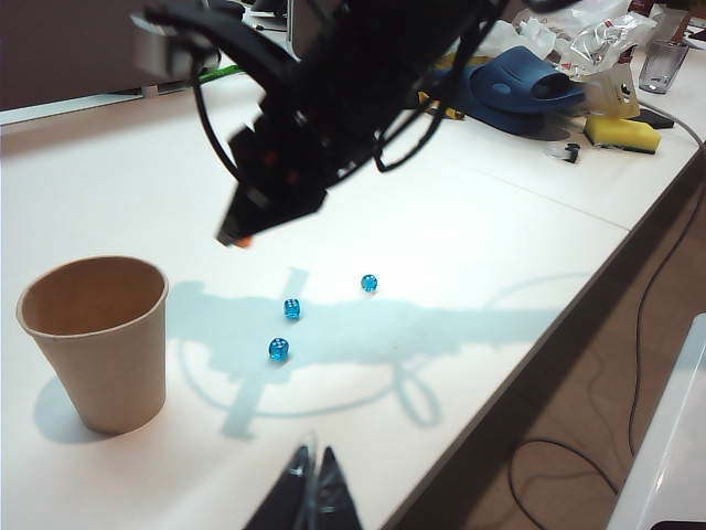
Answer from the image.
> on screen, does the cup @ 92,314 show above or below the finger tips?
above
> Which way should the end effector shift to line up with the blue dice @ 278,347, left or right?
left
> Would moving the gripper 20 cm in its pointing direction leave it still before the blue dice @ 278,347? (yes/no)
yes
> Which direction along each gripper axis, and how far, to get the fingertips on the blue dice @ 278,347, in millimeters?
56 to the left / 157 down / 236 forward
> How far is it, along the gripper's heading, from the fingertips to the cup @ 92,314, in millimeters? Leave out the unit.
196
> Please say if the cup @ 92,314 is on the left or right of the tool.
left
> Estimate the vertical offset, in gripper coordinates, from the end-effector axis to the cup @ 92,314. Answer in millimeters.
100 down
